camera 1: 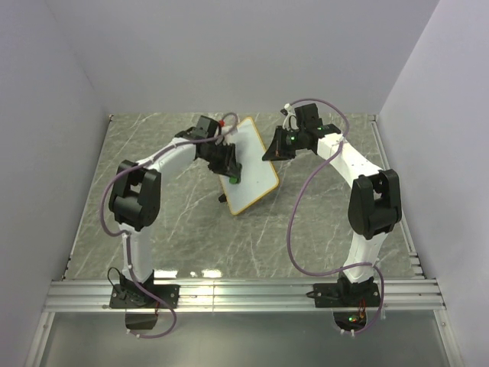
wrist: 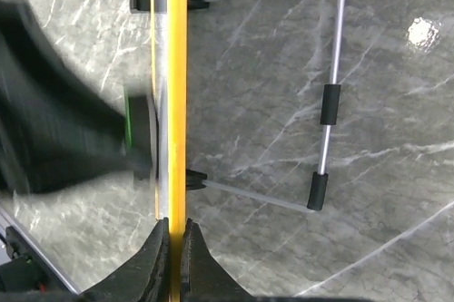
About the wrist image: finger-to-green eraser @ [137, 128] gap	10 centimetres
